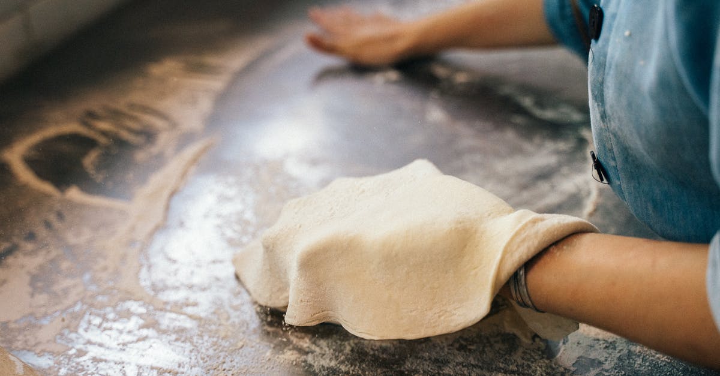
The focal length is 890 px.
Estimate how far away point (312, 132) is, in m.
1.092
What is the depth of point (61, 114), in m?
1.093
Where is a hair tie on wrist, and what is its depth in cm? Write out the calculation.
Location: (521, 289)
Edges: (515, 271), (528, 307)
Size in pixels = sqrt((528 - 515)^2 + (307 - 271)^2) = 38 px
Physical size: about 3.2 cm
Depth = focal length * physical size / size in pixels = 890 * 3.2 / 38 = 74.9 cm
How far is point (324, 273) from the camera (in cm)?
78.0
